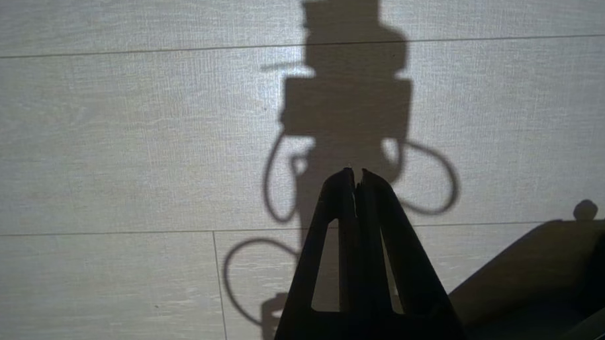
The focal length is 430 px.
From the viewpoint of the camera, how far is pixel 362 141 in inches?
17.99

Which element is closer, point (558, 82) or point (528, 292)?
point (558, 82)

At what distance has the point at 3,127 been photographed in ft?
1.57

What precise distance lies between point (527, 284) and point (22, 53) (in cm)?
60.2

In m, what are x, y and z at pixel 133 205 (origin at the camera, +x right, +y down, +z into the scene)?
(-0.189, 0.040, 0.489)

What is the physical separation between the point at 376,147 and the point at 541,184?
184 mm

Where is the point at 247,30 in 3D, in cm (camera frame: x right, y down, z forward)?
(-5.3, -13.7, 43.7)

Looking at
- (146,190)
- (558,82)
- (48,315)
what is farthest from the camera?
(48,315)

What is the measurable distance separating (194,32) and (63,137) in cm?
18.4

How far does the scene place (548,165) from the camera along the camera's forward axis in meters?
0.45

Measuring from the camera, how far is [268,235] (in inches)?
19.17

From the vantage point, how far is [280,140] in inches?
18.15

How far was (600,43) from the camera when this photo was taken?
421mm

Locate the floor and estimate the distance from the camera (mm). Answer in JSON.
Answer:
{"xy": [59, 158], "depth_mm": 481}

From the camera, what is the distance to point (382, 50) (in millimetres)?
435

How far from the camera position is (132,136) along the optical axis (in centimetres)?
47.0

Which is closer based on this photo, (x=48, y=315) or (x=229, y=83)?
(x=229, y=83)

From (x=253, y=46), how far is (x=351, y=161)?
153mm
